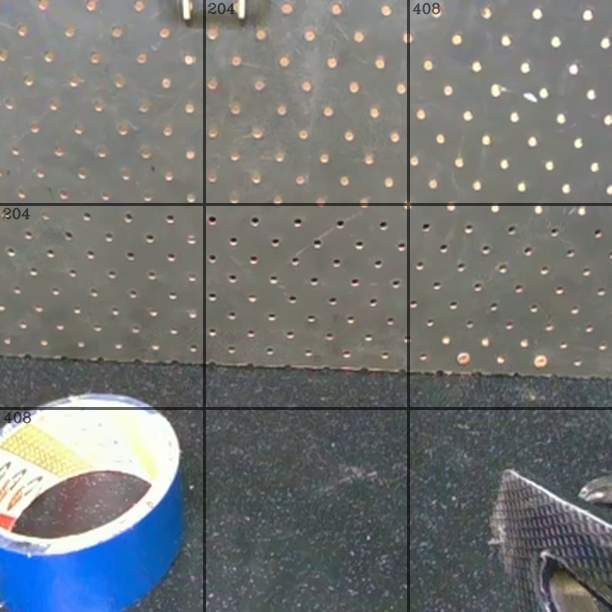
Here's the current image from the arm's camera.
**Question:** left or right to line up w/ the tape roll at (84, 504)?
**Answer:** Looks like left.

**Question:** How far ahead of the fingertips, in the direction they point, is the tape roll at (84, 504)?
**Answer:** 12.5 centimetres more.

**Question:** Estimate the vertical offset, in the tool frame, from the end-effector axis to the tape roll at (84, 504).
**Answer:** 14.4 centimetres down.

